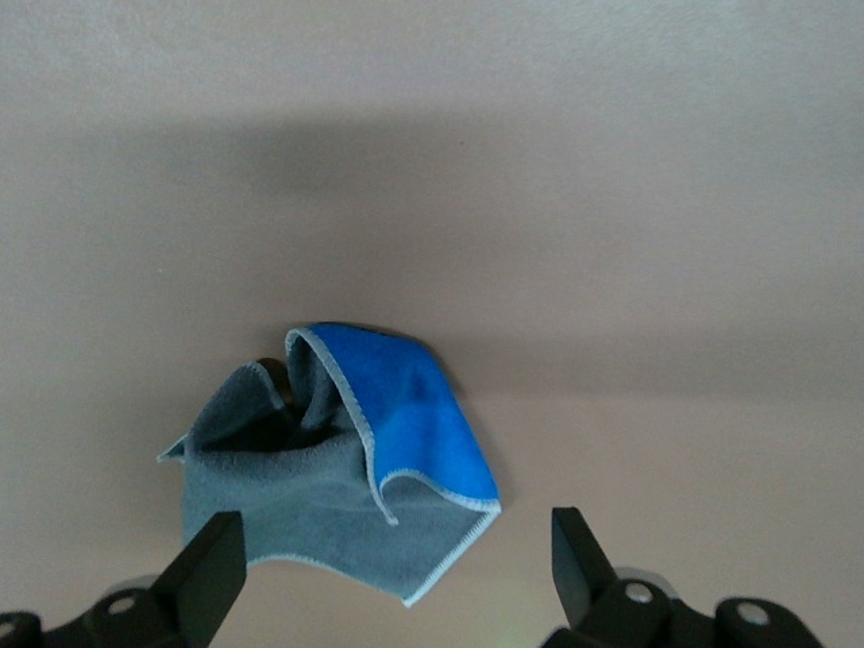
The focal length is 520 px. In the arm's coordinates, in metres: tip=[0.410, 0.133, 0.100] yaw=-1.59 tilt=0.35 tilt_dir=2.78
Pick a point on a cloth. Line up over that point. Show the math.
Cloth: pixel (343, 451)
Where the gripper would land: (437, 350)
Offset right in the image ≈ -0.038 m
Offset up in the image ≈ -0.029 m
Image right, in the arm's axes = (cos(yaw), sin(yaw)) = (cos(-1.59), sin(-1.59)) = (-0.019, -1.000)
Image up, in the arm's axes = (-sin(yaw), cos(yaw)) = (1.000, -0.019)
Move = offset right · image right + offset up · image up = -0.038 · (-0.019, -1.000) + (-0.029) · (1.000, -0.019) = (-0.028, 0.039) m
New position = tip + move = (0.410, 0.133) + (-0.028, 0.039) = (0.382, 0.172) m
Length of the move = √((-0.028)² + 0.039²) = 0.048 m
Lined up before the move (within 0.02 m)? 0.048 ≥ 0.02, so no
